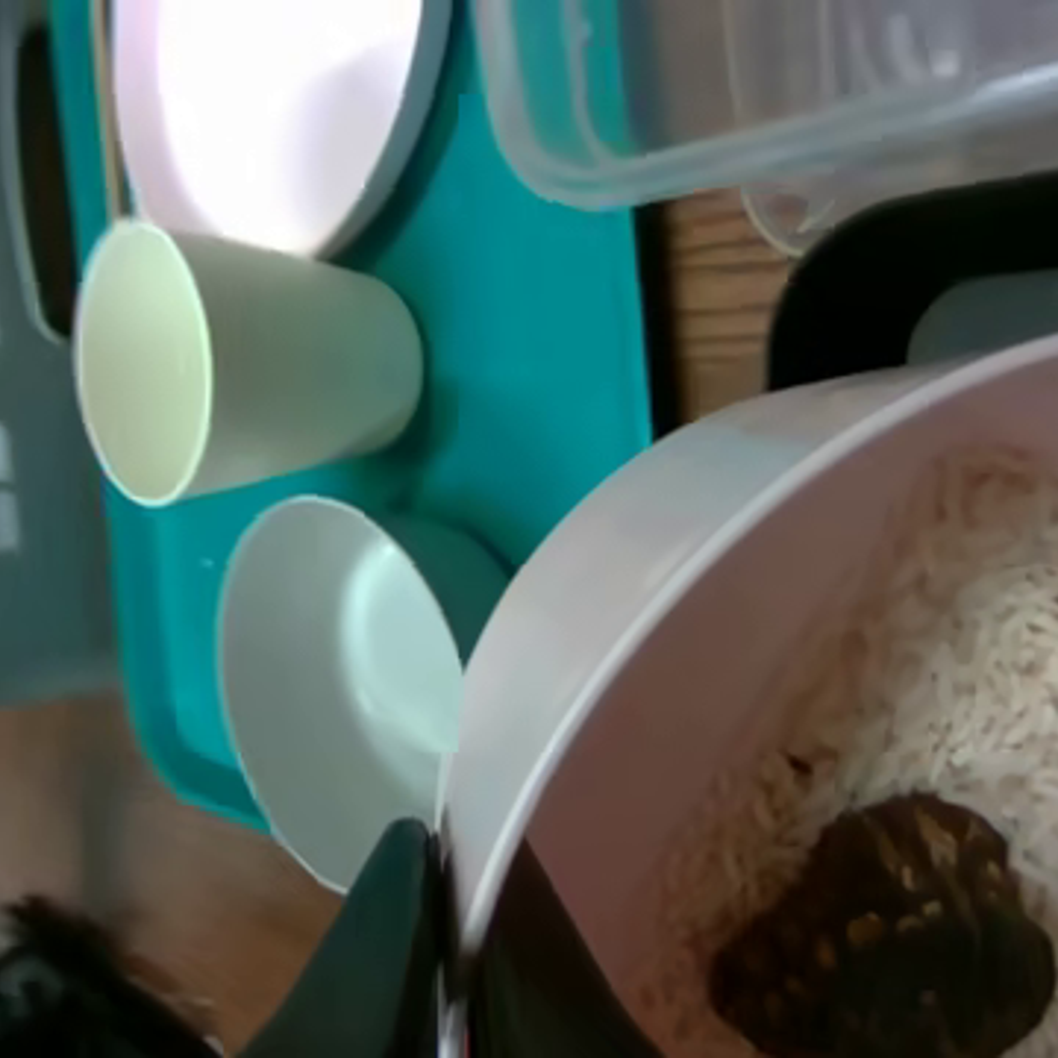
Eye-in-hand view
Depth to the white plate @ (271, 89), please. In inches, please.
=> 13.4
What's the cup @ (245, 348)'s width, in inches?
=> 2.7
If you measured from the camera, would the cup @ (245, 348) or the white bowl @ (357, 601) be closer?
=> cup
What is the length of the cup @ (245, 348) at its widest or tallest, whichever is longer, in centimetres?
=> 10.3
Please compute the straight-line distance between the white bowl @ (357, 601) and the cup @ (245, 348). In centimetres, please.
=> 11.2
